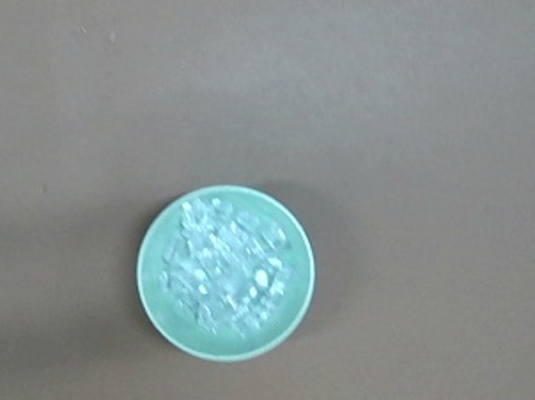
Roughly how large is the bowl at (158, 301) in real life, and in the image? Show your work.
Physical size ≈ 13.8 cm
Edge pixels: (137, 274), (314, 274)
Size in the image = 314 - 137 = 177 px
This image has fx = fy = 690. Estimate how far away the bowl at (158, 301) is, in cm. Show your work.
Depth = focal length × physical size / size in the image = 690 × 13.8 / 177 = 53.8 cm
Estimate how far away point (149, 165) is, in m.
0.565
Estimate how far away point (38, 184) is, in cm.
56.1
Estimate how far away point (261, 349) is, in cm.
53.4
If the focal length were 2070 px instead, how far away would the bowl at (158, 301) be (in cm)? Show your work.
Depth = focal length × physical size / size in the image = 2070 × 13.8 / 177 = 161.4 cm
